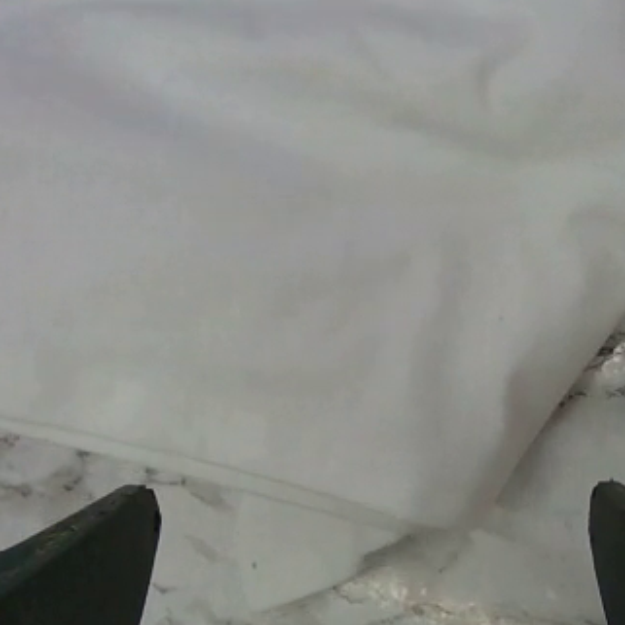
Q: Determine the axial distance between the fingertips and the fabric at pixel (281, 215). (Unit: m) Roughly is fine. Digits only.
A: 0.14
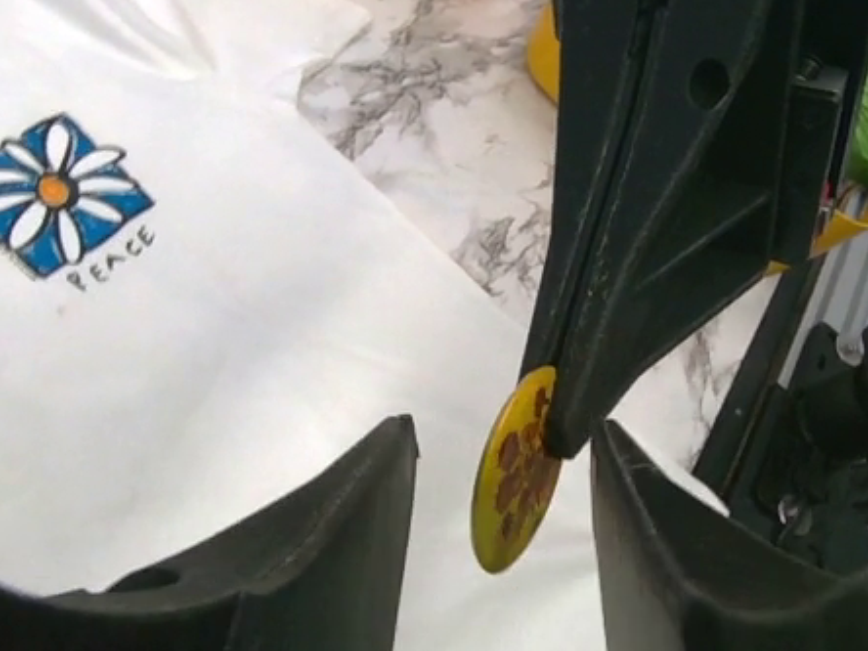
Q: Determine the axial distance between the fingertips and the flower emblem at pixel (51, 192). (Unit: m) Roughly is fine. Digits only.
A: 0.23
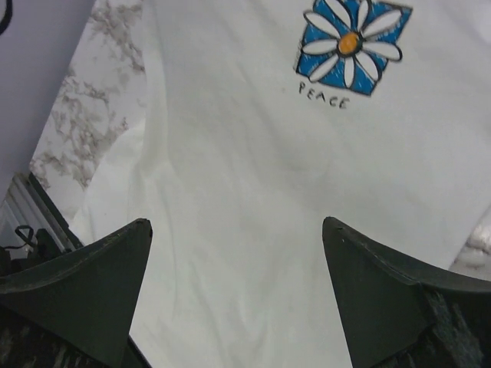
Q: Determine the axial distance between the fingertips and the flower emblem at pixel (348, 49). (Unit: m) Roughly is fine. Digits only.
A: 0.22
